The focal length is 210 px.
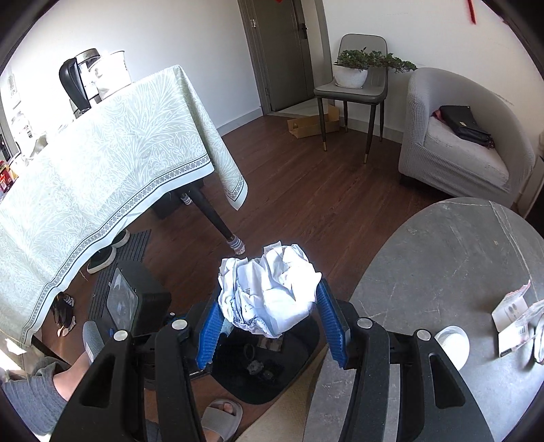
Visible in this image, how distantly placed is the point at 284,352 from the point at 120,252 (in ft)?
3.505

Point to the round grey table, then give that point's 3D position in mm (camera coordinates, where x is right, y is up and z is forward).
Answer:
(442, 258), at (173, -30, 157)

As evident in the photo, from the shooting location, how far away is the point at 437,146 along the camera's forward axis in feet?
2.096

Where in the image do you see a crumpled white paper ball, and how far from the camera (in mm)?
[269, 289], 101 mm

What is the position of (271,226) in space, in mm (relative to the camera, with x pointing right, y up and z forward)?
(0, 12, 941)

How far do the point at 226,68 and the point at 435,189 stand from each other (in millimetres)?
1962

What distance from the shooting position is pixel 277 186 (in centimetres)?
113.3

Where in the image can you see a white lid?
(452,343)

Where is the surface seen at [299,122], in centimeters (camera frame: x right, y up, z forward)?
(22.8, 88.7, 156.7)

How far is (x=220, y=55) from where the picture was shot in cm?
137.1

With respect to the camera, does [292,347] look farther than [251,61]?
No

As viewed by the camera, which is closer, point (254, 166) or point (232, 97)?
point (254, 166)

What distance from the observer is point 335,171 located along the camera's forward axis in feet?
3.768

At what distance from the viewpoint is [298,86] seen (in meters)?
2.097

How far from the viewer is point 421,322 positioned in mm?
126

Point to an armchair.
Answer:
(453, 157)

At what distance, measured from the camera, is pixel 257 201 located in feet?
3.536

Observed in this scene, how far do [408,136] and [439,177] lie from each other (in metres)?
0.244

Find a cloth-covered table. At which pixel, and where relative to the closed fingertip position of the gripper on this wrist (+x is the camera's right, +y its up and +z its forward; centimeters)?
[102, 160], offset (-35.1, 17.9, 17.9)

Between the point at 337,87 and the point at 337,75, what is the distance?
0.083 m

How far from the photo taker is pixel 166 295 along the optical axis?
5.82 inches

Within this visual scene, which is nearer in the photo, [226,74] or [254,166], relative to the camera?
[254,166]
